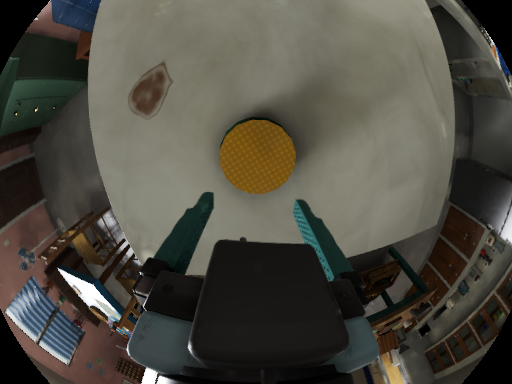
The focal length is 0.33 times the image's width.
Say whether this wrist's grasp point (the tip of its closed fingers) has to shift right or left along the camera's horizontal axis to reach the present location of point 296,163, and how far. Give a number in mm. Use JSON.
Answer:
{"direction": "right", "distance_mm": 56}

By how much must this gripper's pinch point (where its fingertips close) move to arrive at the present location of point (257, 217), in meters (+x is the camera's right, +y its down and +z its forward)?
(0.004, 0.027, 0.082)

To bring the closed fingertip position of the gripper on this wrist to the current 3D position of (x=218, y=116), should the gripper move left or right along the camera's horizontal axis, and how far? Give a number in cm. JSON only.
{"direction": "left", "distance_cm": 4.6}

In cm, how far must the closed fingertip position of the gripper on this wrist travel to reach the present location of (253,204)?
7.5

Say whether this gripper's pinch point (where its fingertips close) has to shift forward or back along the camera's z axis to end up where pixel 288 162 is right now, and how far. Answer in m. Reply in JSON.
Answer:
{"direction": "forward", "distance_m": 0.027}

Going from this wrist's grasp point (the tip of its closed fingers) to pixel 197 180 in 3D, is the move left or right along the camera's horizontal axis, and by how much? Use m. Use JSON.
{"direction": "left", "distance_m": 0.081}

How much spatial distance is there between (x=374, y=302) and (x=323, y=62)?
3.572 meters

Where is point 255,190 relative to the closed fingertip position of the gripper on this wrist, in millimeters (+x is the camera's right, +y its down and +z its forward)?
(1, -13, 40)

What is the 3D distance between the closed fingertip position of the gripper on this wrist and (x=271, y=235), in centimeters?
11.5

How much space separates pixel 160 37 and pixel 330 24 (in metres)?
0.246

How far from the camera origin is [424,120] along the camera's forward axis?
185mm

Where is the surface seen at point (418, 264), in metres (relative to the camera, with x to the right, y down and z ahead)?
(2.860, 1.276, 1.797)

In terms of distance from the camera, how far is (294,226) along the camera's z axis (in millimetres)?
258

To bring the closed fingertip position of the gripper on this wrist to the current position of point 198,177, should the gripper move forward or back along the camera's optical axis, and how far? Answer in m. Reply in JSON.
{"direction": "forward", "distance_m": 0.058}

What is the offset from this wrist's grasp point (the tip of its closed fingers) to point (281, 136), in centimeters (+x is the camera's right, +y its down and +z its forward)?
(3.1, -7.4, 1.5)

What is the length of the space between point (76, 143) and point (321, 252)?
2260 mm

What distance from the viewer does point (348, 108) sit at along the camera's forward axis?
0.625 feet

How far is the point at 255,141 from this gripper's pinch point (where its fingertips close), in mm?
70

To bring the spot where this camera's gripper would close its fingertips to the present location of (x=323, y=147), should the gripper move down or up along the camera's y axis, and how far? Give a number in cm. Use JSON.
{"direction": "up", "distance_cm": 7.2}

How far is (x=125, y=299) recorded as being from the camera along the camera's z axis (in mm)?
2039
